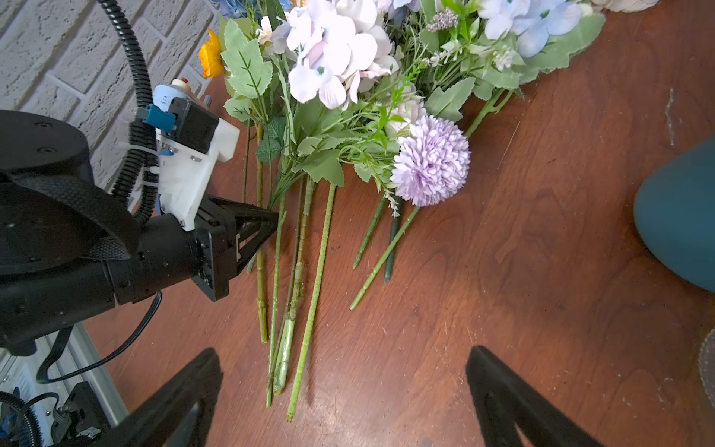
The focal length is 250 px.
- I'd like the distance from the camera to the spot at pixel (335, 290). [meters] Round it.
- It's about 0.27 meters away.
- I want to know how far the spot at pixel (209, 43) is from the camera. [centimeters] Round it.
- About 36 centimeters from the camera.
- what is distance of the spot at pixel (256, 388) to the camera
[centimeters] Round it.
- Close to 27 centimeters.
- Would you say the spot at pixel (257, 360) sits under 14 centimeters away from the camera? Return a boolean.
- False
